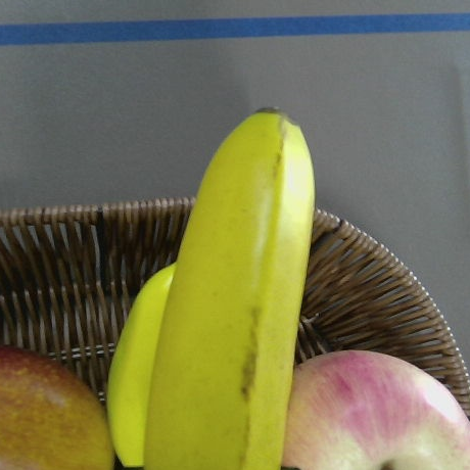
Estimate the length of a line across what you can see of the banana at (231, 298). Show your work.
Real size ≈ 3.9 cm
Edges: (170, 290), (300, 308)
Size in pixels = √((300 − 170)² + (308 − 290)²) = 131 px
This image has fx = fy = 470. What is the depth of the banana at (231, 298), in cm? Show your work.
Distance = focal length × real size / size in pixels = 470 × 3.9 / 131 = 14.0 cm
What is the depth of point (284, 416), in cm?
13.3
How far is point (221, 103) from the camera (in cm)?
25.1
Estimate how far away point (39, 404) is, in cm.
17.7
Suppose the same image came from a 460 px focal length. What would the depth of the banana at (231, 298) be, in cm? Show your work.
Distance = focal length × real size / size in pixels = 460 × 3.9 / 131 = 13.7 cm
